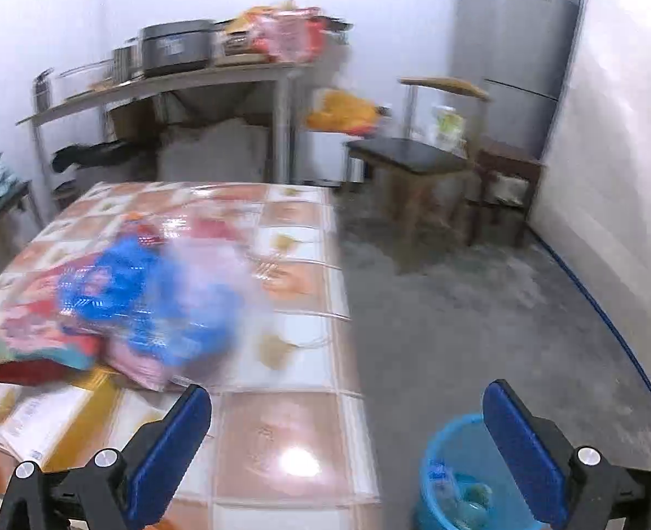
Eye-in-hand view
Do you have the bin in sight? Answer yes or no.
Yes
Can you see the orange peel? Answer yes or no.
No
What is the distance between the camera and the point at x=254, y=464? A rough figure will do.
I'd say 21 cm.
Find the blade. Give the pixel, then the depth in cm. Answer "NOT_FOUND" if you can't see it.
NOT_FOUND
